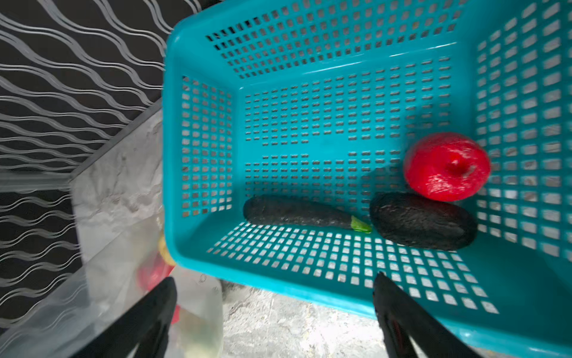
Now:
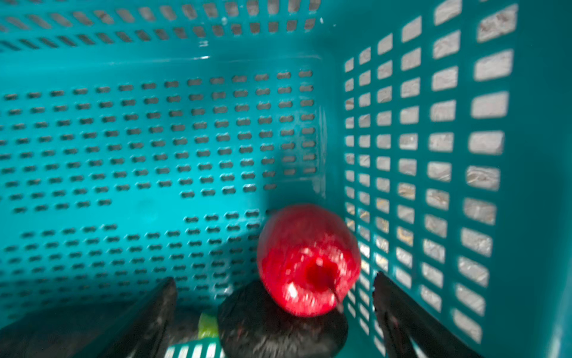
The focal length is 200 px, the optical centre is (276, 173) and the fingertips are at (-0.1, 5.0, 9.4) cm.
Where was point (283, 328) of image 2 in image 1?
[423, 206]
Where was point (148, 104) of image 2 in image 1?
[337, 88]
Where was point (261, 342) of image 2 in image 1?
[405, 211]
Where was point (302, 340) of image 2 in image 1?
[438, 215]
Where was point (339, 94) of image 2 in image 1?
[473, 66]
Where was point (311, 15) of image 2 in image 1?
[453, 21]
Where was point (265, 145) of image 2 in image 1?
[410, 107]
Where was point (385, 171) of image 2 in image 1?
[512, 113]
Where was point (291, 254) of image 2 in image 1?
[434, 150]
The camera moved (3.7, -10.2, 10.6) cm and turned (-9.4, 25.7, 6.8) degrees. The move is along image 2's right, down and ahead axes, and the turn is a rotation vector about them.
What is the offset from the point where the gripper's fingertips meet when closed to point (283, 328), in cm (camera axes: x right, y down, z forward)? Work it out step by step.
Same point in image 1: (423, 206)
Lens distortion: small
With the camera's turn undone = (423, 206) rotated by (9.4, -25.7, -6.8) degrees = (313, 160)
Shift in y = 160 - 328 = -168 px
Pixels from centre = 160 - 173 = -13 px
Depth = (focal length · move down - pixels from centre · move ahead) / shift = (200 · (-10.2) - (-13) · 10.6) / (-168) = (-2040 - (-137.8)) / (-168) = -1902.2 / (-168) = 11.3 cm
Right of the camera ≈ 0.4 cm
Down from the camera ≈ 8.2 cm
Offset = (right, down, depth) - fingertips = (0.4, 8.2, 11.3) - (-0.1, 5.0, 9.4) = (0.5, 3.2, 1.9) cm
Between the fingers? no
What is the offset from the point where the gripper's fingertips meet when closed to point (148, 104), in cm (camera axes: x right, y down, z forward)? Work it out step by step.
Same point in image 1: (337, 88)
Lens distortion: small
With the camera's turn undone = (337, 88) rotated by (9.4, -25.7, -6.8) degrees = (233, 47)
Shift in x = 233 - 148 = 85 px
Pixels from centre = 233 - 276 = -43 px
Depth = (focal length · move right - pixels from centre · move ahead) / shift = (200 · 3.7 - (-43) · 10.6) / 85 = (740 - (-455.8)) / 85 = 1195.8 / 85 = 14.1 cm
Right of the camera ≈ -9.0 cm
Down from the camera ≈ -4.5 cm
Offset = (right, down, depth) - fingertips = (-9.0, -4.5, 14.1) - (-0.1, 5.0, 9.4) = (-8.9, -9.5, 4.7) cm
Between the fingers? no
